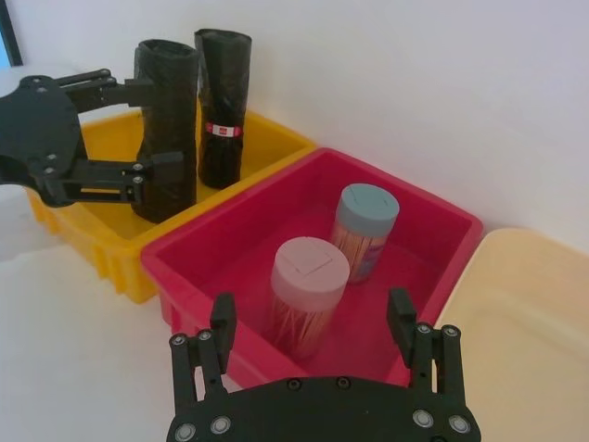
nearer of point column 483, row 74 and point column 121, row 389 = Point column 121, row 389.
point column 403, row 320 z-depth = 6.0 inches.
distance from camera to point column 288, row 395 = 4.2 inches.
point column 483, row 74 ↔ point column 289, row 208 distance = 7.9 inches.
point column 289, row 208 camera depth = 14.2 inches.
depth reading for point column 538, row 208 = 12.1 inches.
